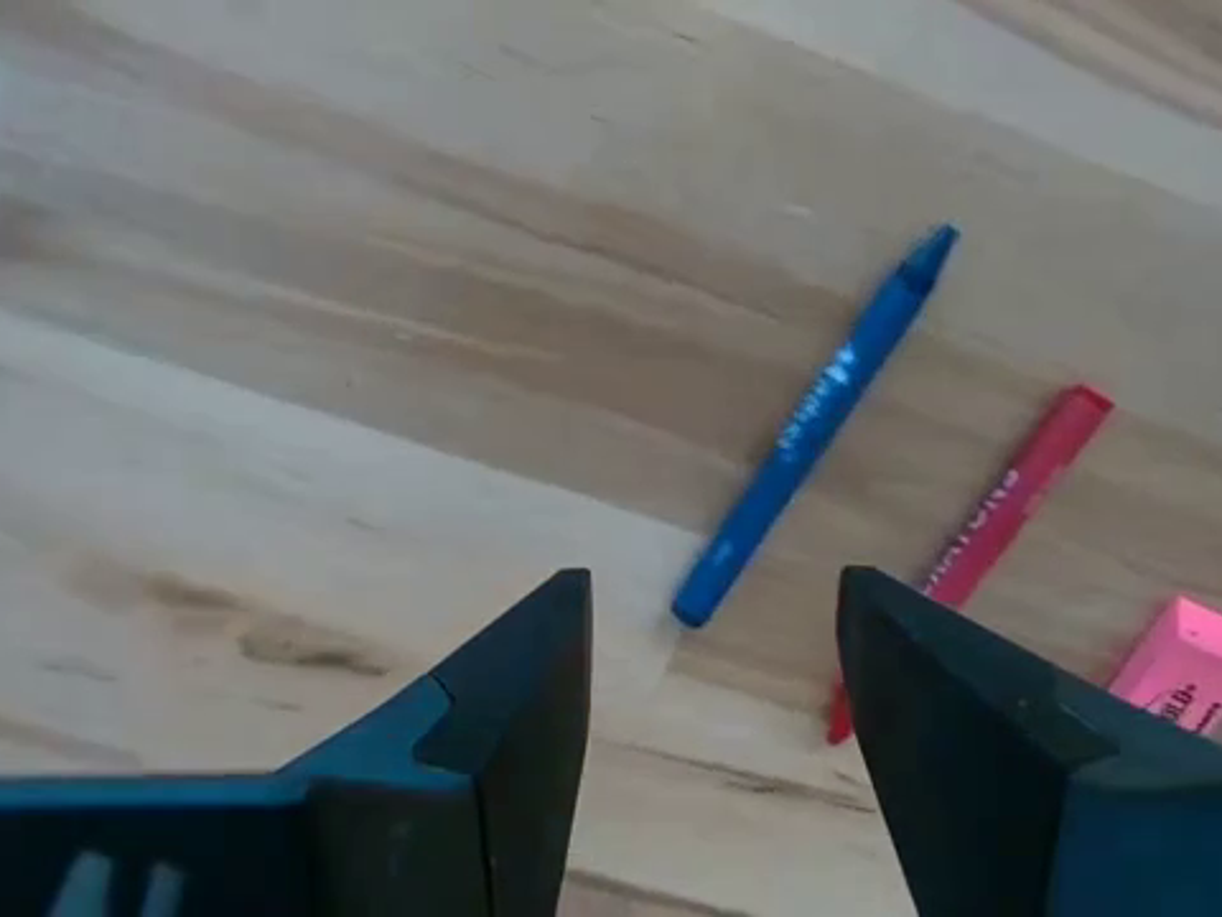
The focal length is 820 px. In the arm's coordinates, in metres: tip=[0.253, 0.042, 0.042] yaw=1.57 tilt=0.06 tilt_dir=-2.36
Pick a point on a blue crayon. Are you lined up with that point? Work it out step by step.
Blue crayon: at (810, 431)
Going straight down, the gripper lands at: (714, 473)
Gap right in the image: about 0.017 m
Gap up in the image: about 0.010 m
Image right, in the arm's axes = (cos(yaw), sin(yaw)) = (cos(1.57), sin(1.57)) = (0.001, 1.000)
Image up, in the arm's axes = (-sin(yaw), cos(yaw)) = (-1.000, 0.001)
Move = gap right * image right + gap up * image up = 0.017 * (0.001, 1.000) + 0.010 * (-1.000, 0.001) = (-0.010, 0.017) m
New position = tip + move = (0.253, 0.042) + (-0.010, 0.017) = (0.243, 0.059) m
Length of the move = sqrt((-0.010)^2 + 0.017^2) = 0.01972 m
Lined up (within 0.02 m)? 0.01972 < 0.02, so yes
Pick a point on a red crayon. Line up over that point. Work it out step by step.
Red crayon: at (1080, 408)
Going straight down, the gripper lands at: (714, 473)
Gap right in the image: about 0.067 m
Gap up in the image: about 0.014 m
Image right, in the arm's axes = (cos(yaw), sin(yaw)) = (cos(1.57), sin(1.57)) = (0.001, 1.000)
Image up, in the arm's axes = (-sin(yaw), cos(yaw)) = (-1.000, 0.001)
Move = gap right * image right + gap up * image up = 0.067 * (0.001, 1.000) + 0.014 * (-1.000, 0.001) = (-0.014, 0.067) m
New position = tip + move = (0.253, 0.042) + (-0.014, 0.067) = (0.239, 0.109) m
Length of the move = sqrt((-0.014)^2 + 0.067^2) = 0.068 m
Lined up before moving (within 0.02 m)? 0.068 >= 0.02, so no
